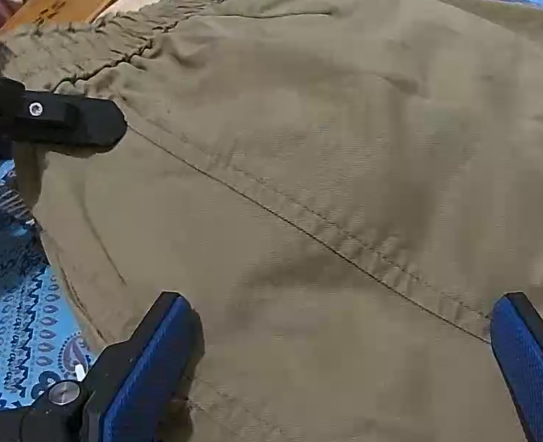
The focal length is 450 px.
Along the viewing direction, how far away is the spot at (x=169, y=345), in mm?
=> 99 mm.
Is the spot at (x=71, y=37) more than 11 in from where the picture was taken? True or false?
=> False.
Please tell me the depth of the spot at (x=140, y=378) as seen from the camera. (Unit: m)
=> 0.085 m.
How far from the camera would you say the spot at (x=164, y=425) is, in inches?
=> 4.0 in.
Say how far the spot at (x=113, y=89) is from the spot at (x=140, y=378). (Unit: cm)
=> 14.0 cm.
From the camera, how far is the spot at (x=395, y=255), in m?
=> 0.122 m.
